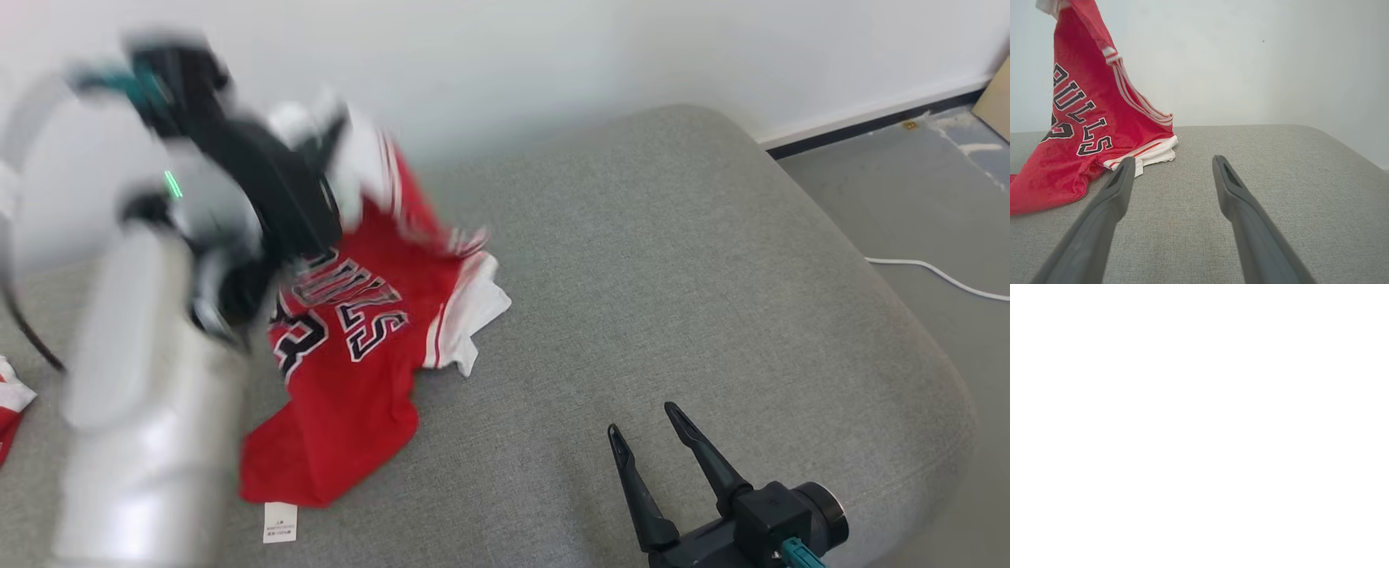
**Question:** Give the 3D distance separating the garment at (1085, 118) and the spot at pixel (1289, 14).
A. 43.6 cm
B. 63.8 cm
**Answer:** B. 63.8 cm

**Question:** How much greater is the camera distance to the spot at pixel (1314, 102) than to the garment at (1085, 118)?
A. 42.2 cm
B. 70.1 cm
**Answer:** A. 42.2 cm

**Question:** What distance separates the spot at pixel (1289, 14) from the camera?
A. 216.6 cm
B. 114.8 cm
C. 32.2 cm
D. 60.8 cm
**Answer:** D. 60.8 cm

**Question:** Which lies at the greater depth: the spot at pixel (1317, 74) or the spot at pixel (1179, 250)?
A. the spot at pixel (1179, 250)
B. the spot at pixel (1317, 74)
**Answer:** B. the spot at pixel (1317, 74)

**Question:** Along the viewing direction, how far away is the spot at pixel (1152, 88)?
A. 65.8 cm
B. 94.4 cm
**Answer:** A. 65.8 cm

